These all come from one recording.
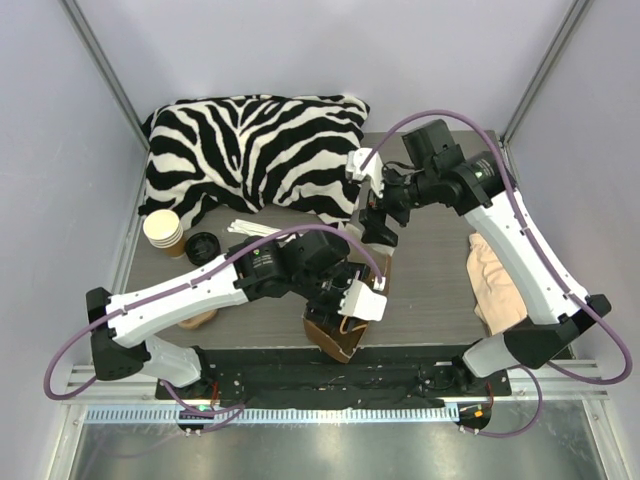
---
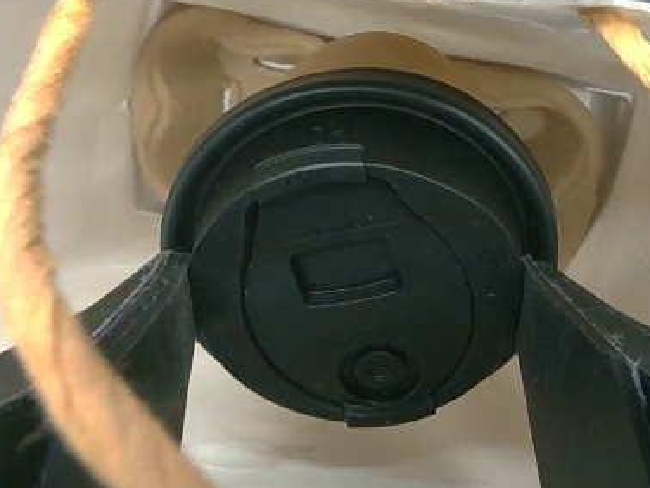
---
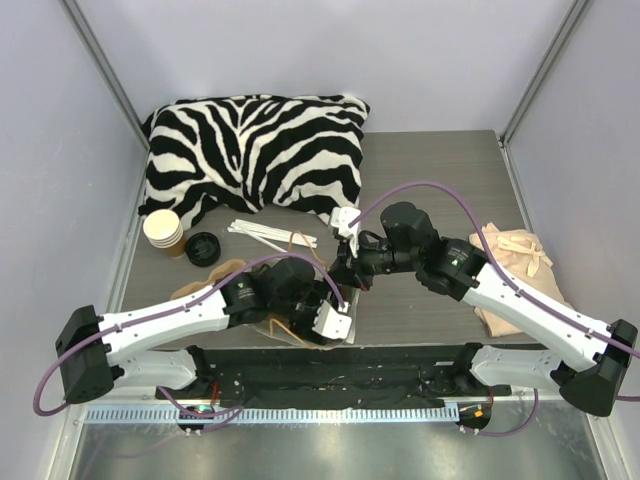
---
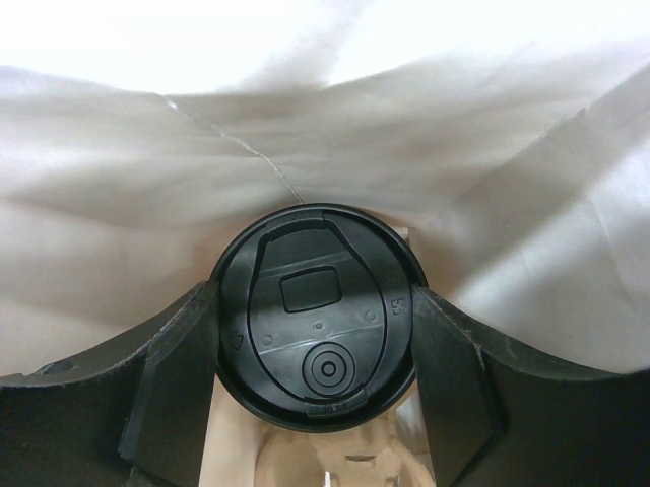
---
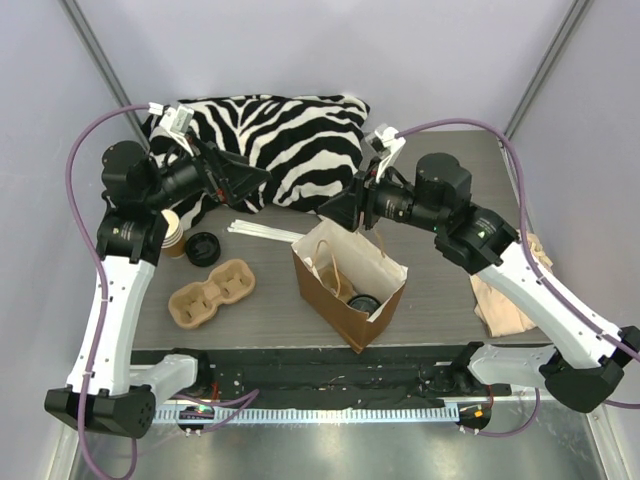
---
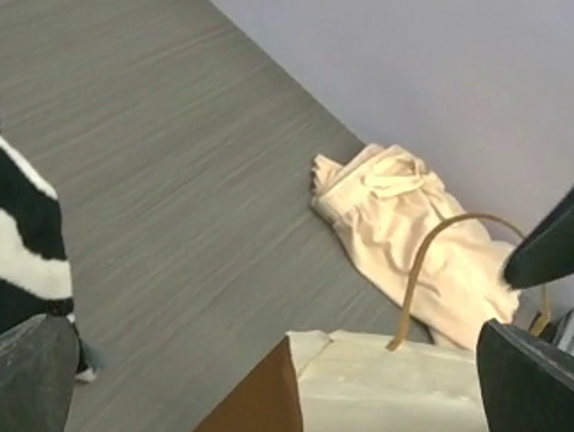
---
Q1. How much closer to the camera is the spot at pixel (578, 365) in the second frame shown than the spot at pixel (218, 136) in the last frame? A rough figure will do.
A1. 28 inches

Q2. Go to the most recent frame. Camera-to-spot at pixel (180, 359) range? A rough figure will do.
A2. Roughly 24 inches

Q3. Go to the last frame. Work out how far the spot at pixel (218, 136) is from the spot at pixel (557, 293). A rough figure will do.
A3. Roughly 20 inches

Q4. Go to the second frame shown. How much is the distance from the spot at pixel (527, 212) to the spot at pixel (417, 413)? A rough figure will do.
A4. Roughly 2 inches

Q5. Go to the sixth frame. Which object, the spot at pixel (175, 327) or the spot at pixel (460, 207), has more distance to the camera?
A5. The spot at pixel (460, 207)

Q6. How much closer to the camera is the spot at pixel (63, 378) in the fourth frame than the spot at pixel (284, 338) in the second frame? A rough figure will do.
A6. 3 inches

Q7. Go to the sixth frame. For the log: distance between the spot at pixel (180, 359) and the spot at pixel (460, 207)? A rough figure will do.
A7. Roughly 18 inches

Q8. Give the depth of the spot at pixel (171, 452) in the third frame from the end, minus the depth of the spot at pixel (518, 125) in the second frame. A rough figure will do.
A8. -8 inches

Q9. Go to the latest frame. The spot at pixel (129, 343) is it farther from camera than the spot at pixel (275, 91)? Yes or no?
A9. No

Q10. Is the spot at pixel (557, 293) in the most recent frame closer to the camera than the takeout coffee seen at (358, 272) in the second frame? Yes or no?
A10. No

